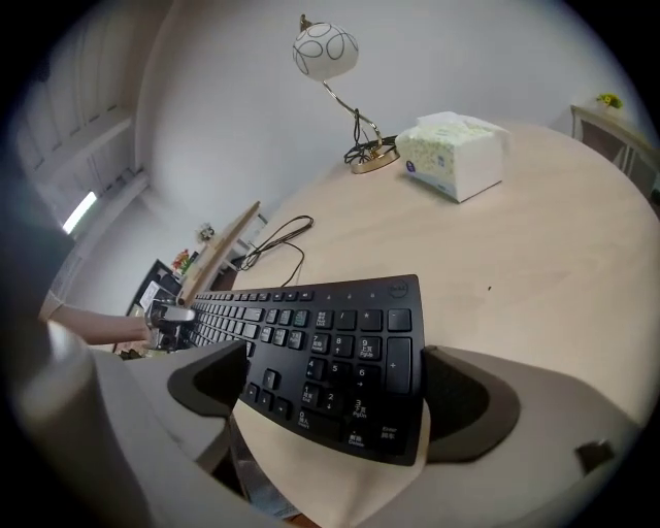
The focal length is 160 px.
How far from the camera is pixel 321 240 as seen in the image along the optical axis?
0.28 m

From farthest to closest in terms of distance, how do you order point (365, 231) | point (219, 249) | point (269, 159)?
point (269, 159), point (219, 249), point (365, 231)

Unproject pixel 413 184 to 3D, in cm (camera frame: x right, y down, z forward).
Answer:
(14.8, -14.7, 24.1)

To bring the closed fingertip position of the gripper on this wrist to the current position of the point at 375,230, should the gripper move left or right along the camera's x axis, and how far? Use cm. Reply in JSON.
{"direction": "right", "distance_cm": 7.3}

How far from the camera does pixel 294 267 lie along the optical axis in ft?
0.89

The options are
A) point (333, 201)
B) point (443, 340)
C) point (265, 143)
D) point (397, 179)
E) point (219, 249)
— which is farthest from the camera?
point (265, 143)

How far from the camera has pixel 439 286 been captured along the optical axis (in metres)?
0.13

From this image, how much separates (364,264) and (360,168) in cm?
33.2

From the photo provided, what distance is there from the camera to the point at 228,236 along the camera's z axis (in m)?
0.96

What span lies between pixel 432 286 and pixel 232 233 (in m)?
1.19

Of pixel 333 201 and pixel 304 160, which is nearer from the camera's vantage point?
pixel 333 201

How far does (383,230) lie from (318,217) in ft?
0.61

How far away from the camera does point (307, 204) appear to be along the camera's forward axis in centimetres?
45.3

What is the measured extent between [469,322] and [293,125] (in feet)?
4.70

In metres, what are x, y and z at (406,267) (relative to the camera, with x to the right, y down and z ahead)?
(0.082, 0.002, 0.157)

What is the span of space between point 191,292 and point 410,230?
104.7 cm

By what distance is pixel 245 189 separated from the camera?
1.53m

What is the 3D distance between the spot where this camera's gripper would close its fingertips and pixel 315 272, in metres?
0.14

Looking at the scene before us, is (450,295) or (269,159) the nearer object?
(450,295)

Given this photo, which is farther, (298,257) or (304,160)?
(304,160)

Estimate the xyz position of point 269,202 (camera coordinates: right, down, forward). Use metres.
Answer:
(-0.690, -0.724, 1.639)

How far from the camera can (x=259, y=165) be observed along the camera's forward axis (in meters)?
1.26

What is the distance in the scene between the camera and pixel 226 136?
3.366ft

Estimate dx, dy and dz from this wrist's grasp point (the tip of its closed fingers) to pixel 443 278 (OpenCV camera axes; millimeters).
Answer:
(113, -41, 20)

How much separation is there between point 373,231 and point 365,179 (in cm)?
21.0

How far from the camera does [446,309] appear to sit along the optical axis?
0.11 metres
